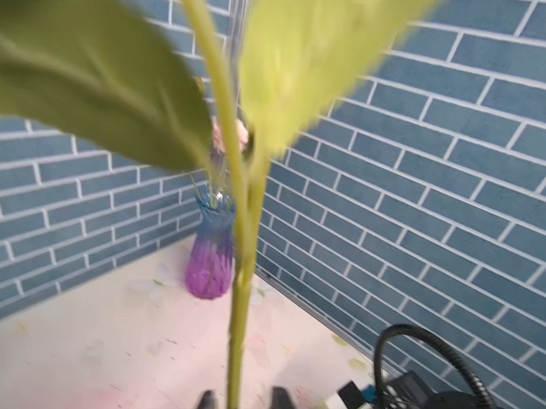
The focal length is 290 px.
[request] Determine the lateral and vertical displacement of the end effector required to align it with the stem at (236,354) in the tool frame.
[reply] Left by 0.1 centimetres; down by 2.2 centimetres
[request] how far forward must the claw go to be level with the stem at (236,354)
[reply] Around 3.8 centimetres
